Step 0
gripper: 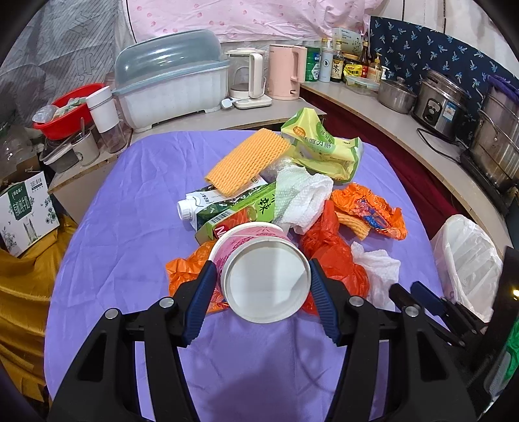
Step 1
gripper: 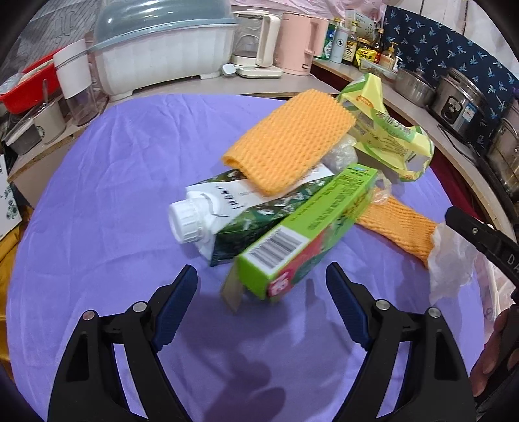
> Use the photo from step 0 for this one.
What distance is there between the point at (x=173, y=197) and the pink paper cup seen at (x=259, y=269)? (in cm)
26.3 cm
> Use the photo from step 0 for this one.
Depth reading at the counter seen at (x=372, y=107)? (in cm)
61.4 cm
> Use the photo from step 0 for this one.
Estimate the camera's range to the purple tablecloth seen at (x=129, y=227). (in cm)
27.5 cm
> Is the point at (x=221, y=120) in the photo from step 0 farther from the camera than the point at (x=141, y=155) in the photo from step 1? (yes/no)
yes
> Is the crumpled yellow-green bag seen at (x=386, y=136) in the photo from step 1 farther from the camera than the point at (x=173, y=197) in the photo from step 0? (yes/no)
no
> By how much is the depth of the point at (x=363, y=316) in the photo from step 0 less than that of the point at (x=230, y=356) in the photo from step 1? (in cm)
4.5 cm
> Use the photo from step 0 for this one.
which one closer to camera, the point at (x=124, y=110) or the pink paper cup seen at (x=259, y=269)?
the pink paper cup seen at (x=259, y=269)
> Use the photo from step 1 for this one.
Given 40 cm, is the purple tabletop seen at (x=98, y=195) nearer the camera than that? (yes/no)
yes
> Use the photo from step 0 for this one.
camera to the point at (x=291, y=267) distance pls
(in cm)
11.1 cm
